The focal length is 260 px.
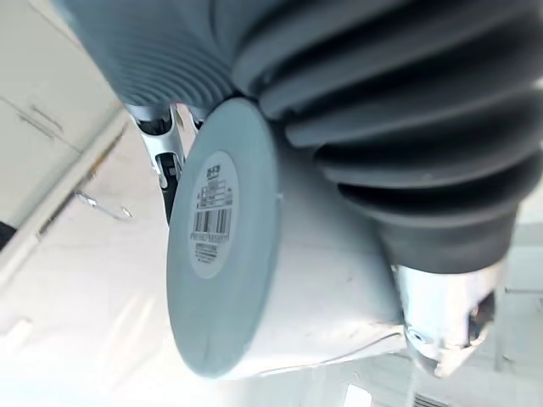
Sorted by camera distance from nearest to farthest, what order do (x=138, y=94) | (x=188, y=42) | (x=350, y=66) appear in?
(x=350, y=66) → (x=188, y=42) → (x=138, y=94)

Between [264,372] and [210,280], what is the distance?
29 mm

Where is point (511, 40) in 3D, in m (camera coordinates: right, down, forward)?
(0.033, -0.024, 0.036)

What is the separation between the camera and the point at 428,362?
0.085m

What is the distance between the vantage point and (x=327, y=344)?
69 mm

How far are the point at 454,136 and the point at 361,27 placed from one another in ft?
0.083

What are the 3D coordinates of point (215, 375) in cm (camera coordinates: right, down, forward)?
(-1.6, 4.2, 6.6)

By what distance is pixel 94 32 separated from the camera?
6.5 centimetres

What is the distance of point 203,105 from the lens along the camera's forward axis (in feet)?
0.286

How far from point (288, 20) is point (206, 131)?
0.053 m

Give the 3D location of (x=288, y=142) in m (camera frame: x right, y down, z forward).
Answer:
(0.003, -0.018, 0.066)

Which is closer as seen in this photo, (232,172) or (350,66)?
(350,66)

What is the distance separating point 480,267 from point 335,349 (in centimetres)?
4.3

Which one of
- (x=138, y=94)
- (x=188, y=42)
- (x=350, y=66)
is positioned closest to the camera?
(x=350, y=66)

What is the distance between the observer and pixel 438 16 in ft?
0.112

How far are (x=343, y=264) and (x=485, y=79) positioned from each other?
0.156 ft

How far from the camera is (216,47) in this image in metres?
0.062

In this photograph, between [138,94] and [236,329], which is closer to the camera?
[236,329]

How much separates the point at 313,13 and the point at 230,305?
0.067m

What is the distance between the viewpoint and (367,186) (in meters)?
0.064

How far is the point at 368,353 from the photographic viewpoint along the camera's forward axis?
0.081 metres

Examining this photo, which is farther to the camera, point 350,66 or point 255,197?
point 255,197

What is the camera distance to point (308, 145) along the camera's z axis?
0.061 m
